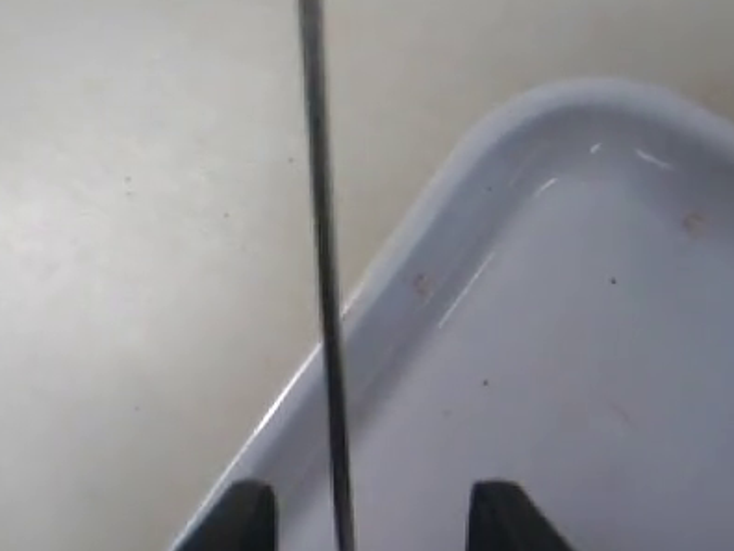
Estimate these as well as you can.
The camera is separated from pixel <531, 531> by 100 mm.
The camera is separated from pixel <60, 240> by 233 mm.
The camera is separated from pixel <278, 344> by 206 mm.
